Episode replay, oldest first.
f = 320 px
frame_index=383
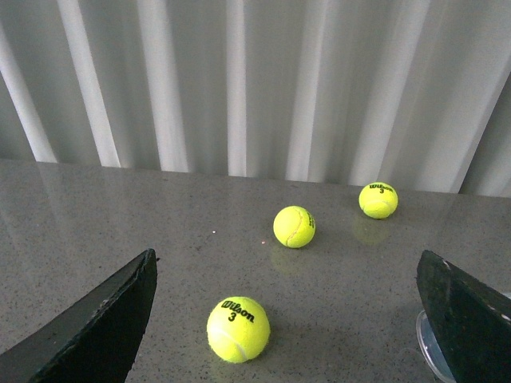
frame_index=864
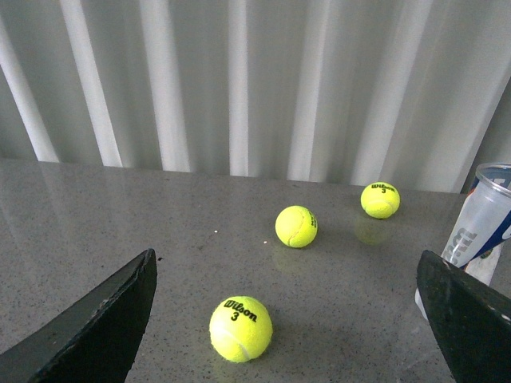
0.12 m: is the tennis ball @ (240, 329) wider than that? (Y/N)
N

